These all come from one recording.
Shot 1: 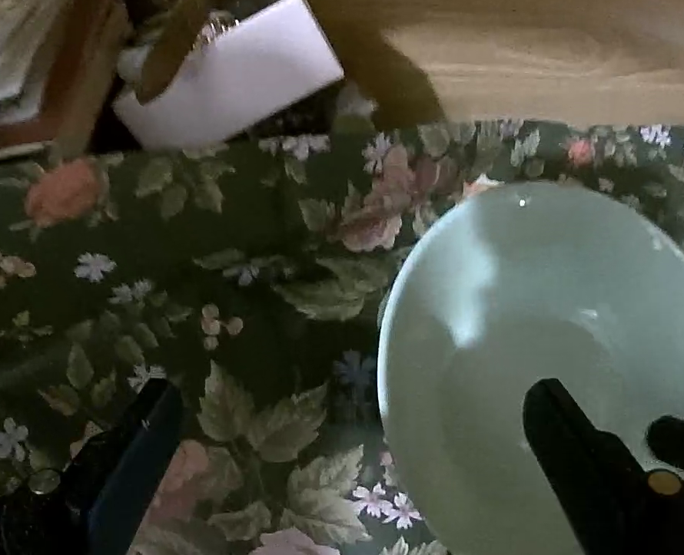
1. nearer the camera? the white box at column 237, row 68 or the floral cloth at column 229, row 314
The white box.
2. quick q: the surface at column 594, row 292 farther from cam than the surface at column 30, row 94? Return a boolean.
True
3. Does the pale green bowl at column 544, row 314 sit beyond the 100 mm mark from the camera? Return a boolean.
True
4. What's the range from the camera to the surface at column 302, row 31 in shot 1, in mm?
129 mm.
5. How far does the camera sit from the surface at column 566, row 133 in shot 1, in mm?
255 mm.
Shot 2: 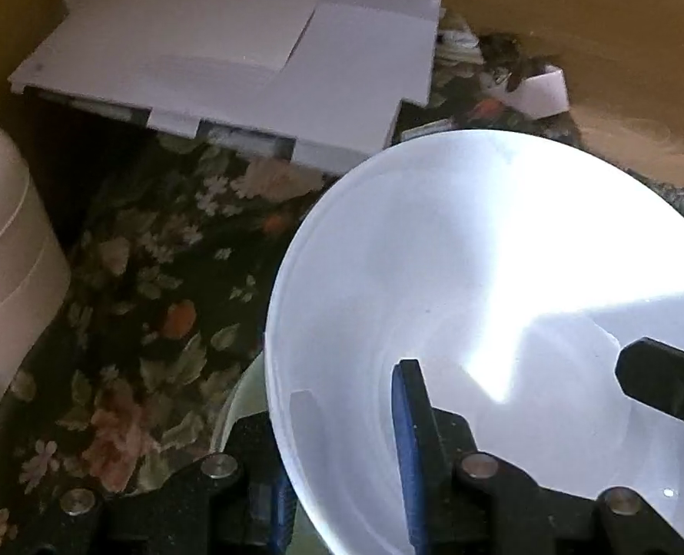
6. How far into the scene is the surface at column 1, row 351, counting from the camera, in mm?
155 mm.
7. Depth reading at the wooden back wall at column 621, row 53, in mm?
329 mm.
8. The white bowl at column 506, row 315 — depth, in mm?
144 mm.
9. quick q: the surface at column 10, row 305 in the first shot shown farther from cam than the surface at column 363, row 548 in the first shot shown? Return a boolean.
False
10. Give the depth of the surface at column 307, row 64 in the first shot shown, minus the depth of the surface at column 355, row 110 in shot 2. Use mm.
-48 mm.
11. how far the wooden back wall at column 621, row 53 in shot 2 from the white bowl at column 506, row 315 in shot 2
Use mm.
341 mm.
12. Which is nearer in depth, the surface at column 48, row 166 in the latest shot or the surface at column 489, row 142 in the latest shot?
The surface at column 489, row 142 in the latest shot.
